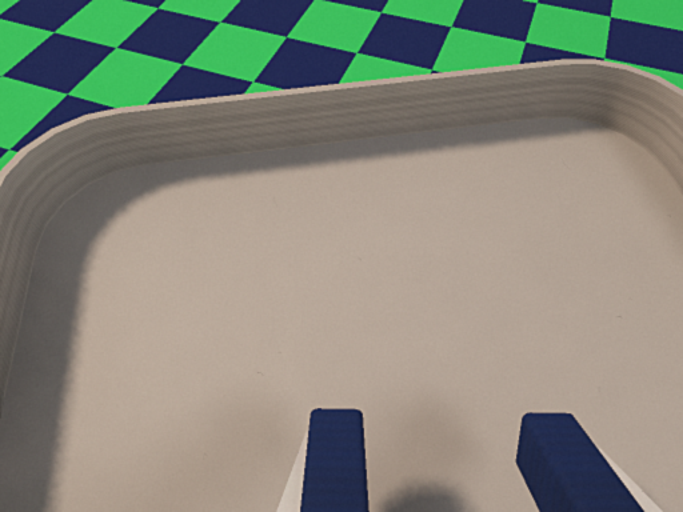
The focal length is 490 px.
Operator: How far is the tray at [344, 290] from where the picture was taken, in mm?
Robot: 125
Operator: Please give distance of the tray at [344, 290] from the point at [34, 330]. Use mm.
Robot: 76
Operator: The point at [676, 60] vs the point at [18, 444], which is nearer the lens?
Robot: point at [18, 444]
Operator: The point at [254, 222] — depth, in mm?
Robot: 137
Operator: Tell me the distance between the point at [20, 275] and the point at [90, 404]. Use mm.
Robot: 40
